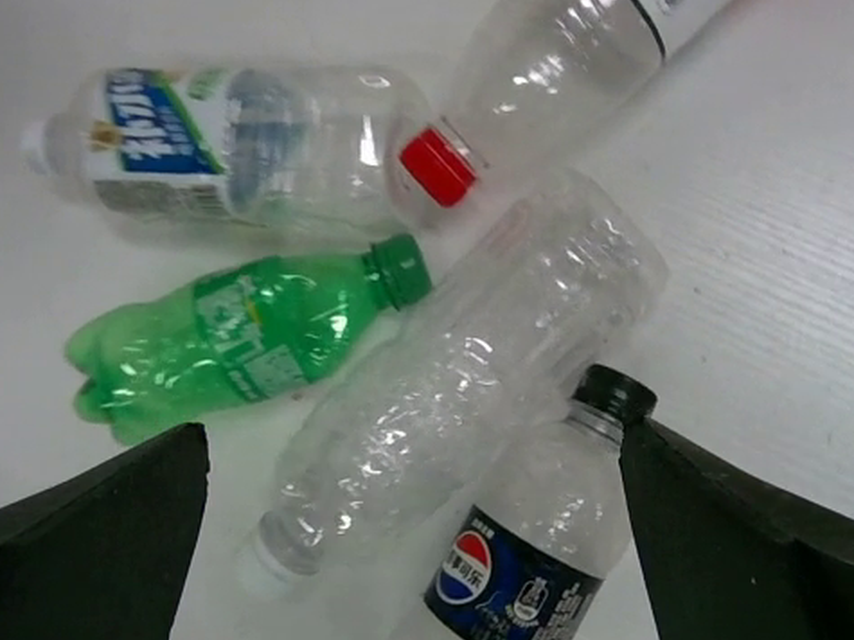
| side offset the dark-label bottle @ x=525, y=601 | Right: 1.4 inches. |
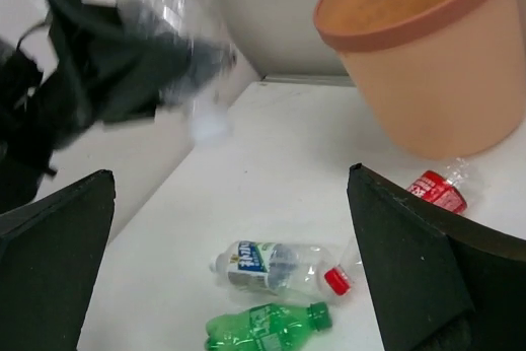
| side offset the bin @ x=432, y=29 | Right: 7.9 inches. |
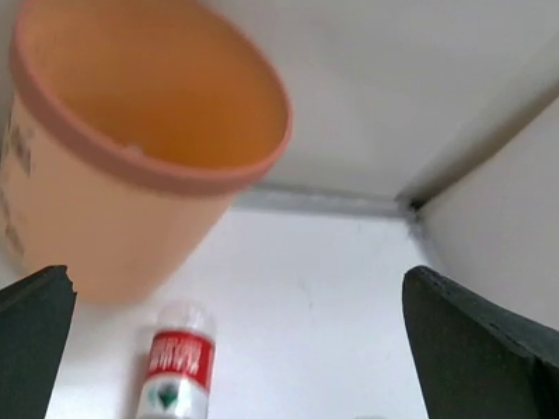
| side offset the red-labelled bottle @ x=173, y=384 | Left: 2.8 inches. |
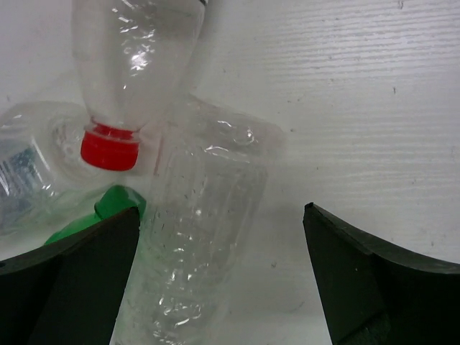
| side offset the red cap @ x=108, y=148 | Left: 2.5 inches. |
